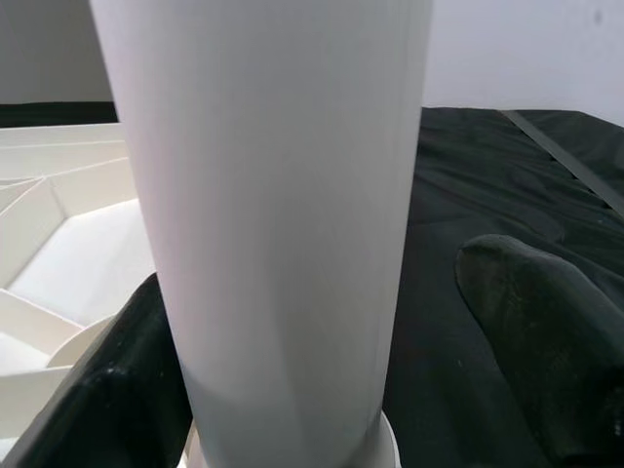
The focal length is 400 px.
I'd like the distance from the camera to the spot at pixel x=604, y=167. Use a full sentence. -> The estimated depth of the spot at pixel x=604, y=167 from the camera is 38.6 centimeters.
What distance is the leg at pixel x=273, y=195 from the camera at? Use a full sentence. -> The distance from the camera to the leg at pixel x=273, y=195 is 4.8 centimeters.
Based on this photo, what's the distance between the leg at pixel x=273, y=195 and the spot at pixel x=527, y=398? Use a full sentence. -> The distance separating the leg at pixel x=273, y=195 and the spot at pixel x=527, y=398 is roughly 5.7 centimeters.
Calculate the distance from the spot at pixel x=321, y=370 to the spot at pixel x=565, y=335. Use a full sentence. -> The vector from the spot at pixel x=321, y=370 to the spot at pixel x=565, y=335 has a length of 3.9 centimeters.
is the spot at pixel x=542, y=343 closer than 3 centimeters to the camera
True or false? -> False
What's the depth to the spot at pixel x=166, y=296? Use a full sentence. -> The camera is separated from the spot at pixel x=166, y=296 by 5.8 centimeters.
